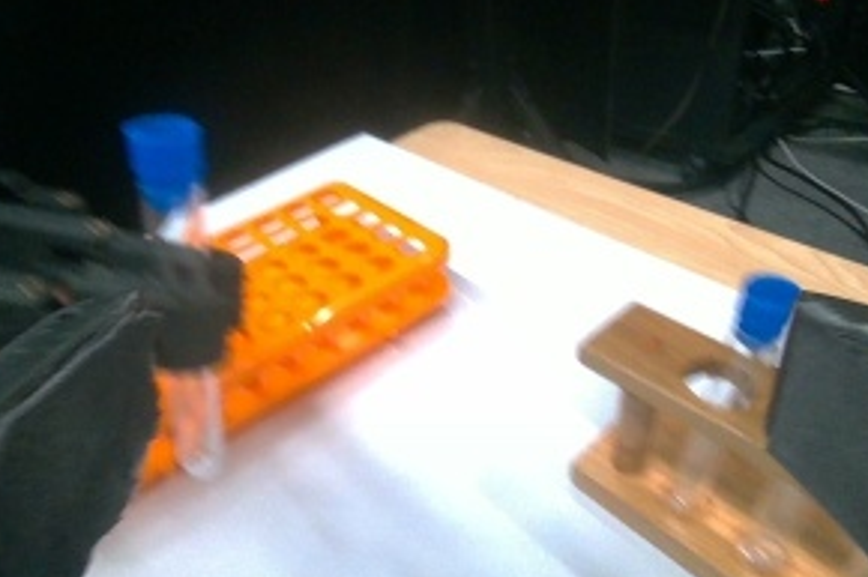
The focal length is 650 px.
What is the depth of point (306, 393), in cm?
36.0
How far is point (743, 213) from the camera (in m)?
1.516
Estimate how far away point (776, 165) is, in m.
1.663
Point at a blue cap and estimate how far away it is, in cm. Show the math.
Position in the image: (163, 139)
Edges: (133, 168), (200, 152)
Size in pixels = √((200 − 133)² + (168 − 152)²) = 69 px
Physical size ≈ 1.6 cm
Depth = focal length × physical size / size in pixels = 650 × 1.6 / 69 = 15.1 cm
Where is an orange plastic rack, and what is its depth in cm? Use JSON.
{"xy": [345, 261], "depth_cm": 37.3}
